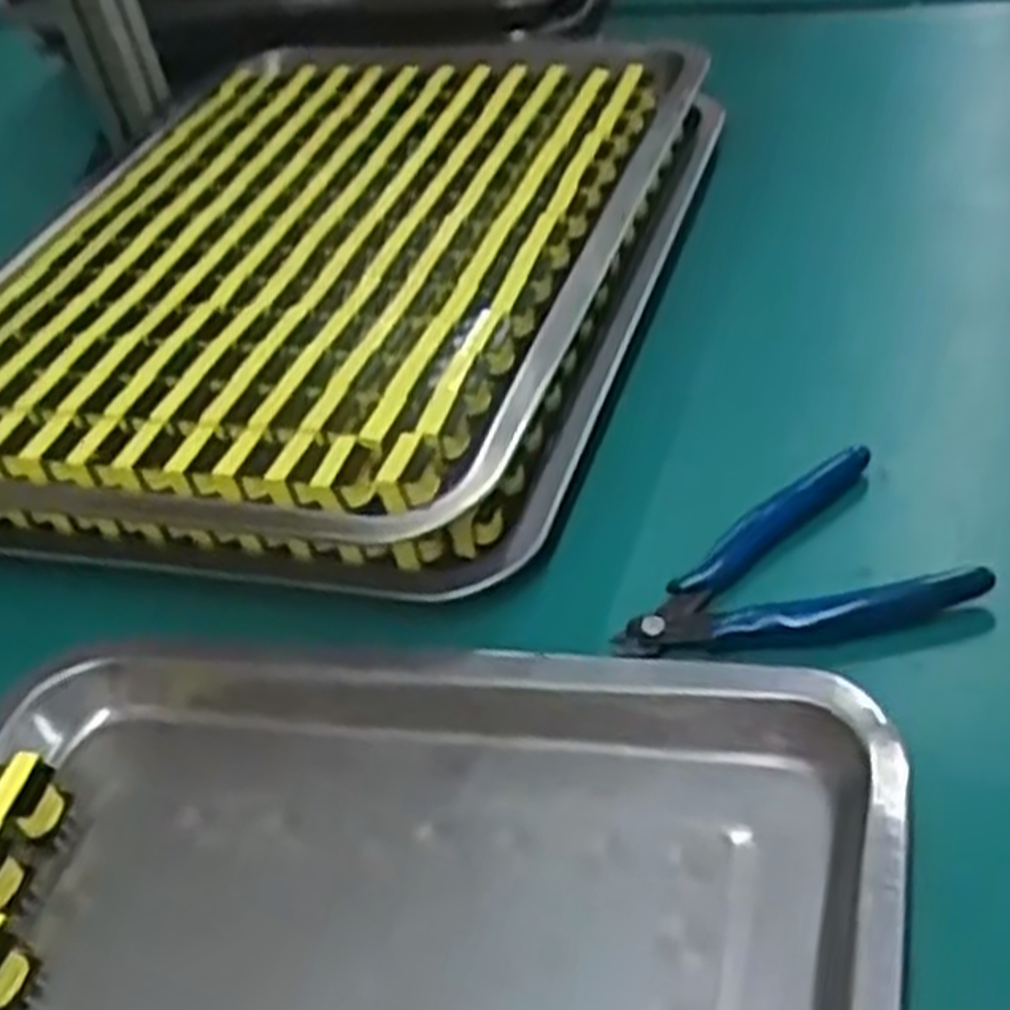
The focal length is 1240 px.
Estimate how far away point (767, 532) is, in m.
0.410
